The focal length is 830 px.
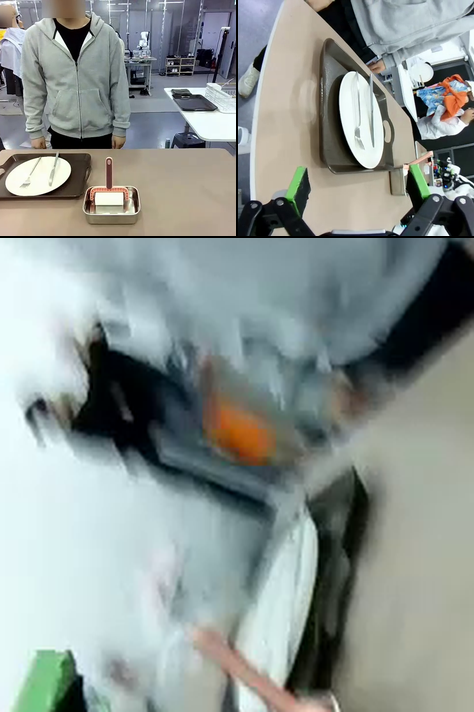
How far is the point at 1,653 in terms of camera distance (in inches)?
160.83

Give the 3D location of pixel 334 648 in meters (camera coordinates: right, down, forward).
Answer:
(0.095, 0.173, 0.813)

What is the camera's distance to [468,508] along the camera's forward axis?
0.618 metres

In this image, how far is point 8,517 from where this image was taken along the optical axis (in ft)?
13.598

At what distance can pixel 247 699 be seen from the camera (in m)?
1.005

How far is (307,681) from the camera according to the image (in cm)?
85.5

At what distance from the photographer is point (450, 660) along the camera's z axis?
565 millimetres

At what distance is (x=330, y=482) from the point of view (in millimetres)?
945

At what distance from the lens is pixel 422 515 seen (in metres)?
0.704

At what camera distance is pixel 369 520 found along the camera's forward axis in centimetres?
84.0
